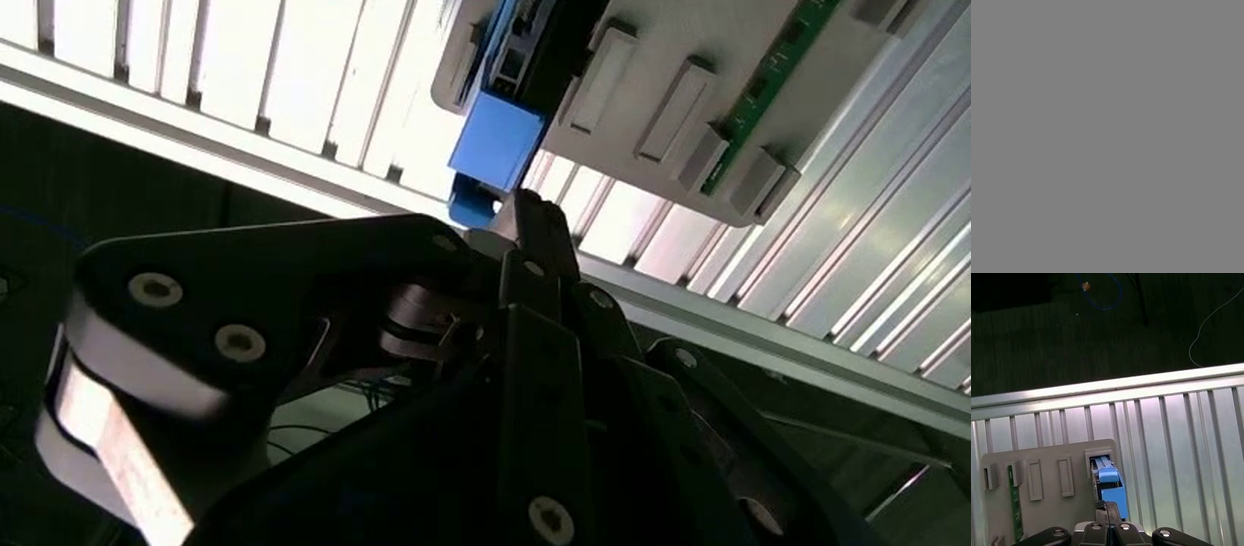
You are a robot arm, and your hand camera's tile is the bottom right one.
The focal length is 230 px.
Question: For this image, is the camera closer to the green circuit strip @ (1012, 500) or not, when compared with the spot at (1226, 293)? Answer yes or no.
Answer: yes

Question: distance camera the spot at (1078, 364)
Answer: 116.1 centimeters

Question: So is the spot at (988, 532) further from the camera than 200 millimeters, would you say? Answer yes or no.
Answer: yes

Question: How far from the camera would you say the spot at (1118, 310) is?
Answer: 121.0 centimeters

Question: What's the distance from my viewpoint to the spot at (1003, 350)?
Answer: 114.1 centimeters

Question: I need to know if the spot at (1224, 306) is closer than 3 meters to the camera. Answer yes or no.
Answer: yes

